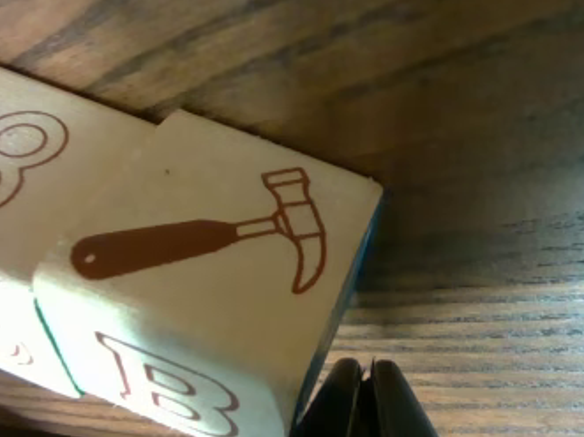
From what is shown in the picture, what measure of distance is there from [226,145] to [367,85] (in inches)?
0.85

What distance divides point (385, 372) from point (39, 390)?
166 mm

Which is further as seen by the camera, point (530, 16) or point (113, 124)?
point (113, 124)

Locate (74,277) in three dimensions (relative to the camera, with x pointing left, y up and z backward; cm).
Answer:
(2.3, -0.6, -6.6)

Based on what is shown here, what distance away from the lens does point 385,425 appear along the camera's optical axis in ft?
0.229

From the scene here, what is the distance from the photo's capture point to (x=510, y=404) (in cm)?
10.3

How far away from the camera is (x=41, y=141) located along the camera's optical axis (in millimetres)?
80

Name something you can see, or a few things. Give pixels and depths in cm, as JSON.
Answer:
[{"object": "hammer block", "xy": [217, 247], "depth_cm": 6.8}]

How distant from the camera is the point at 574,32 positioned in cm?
5.1

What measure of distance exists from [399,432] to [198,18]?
0.054 meters

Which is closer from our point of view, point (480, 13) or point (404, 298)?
point (480, 13)

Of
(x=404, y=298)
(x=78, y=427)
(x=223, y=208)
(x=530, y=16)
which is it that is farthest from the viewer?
(x=78, y=427)

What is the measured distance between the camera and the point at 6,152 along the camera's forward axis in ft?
0.257

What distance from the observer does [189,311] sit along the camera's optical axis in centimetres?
6.4

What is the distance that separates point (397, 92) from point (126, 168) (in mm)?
35

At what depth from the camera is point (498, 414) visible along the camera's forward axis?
4.25 inches

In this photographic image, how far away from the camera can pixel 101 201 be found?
72mm

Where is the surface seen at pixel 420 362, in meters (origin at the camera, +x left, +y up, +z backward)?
(-0.024, -0.026, -0.104)
